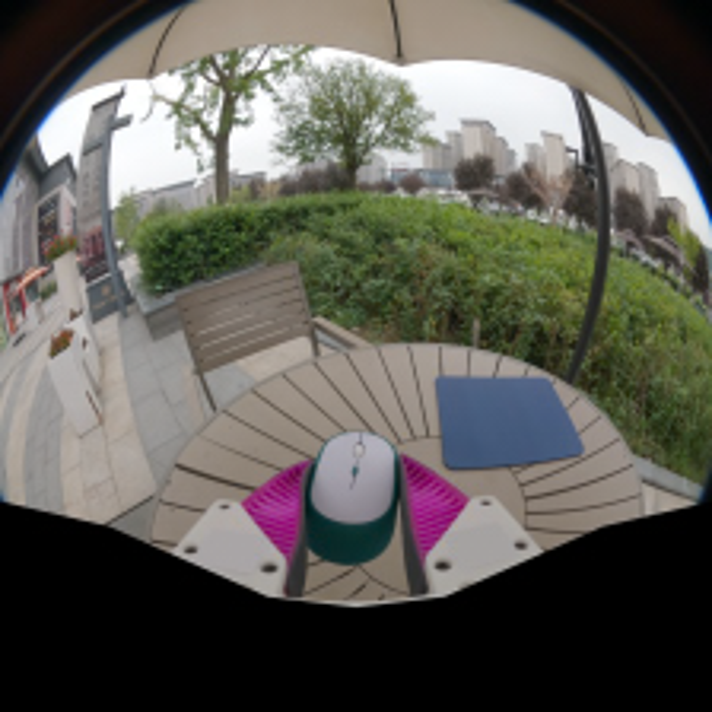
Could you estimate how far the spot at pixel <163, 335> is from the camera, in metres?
about 2.357 metres
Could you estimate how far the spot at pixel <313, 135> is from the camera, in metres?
about 4.170 metres
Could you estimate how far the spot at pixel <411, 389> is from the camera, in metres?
about 0.486 metres
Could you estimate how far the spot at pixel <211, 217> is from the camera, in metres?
about 2.525 metres
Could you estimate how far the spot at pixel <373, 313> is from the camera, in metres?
about 2.241 metres
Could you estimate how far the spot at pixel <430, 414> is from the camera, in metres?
about 0.430 metres
